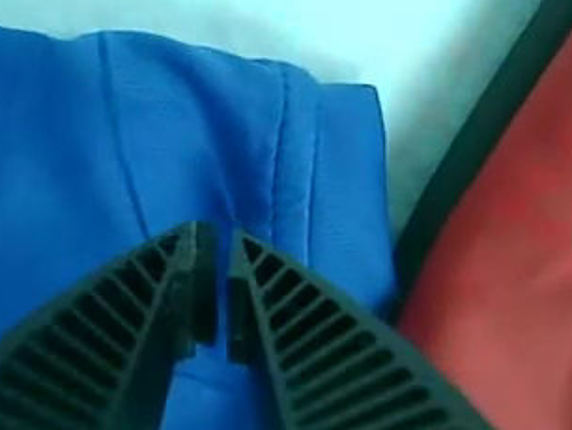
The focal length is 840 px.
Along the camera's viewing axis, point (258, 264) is 4.8 inches out.
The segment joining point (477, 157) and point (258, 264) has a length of 2.8 inches.
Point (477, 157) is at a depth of 6.9 inches.
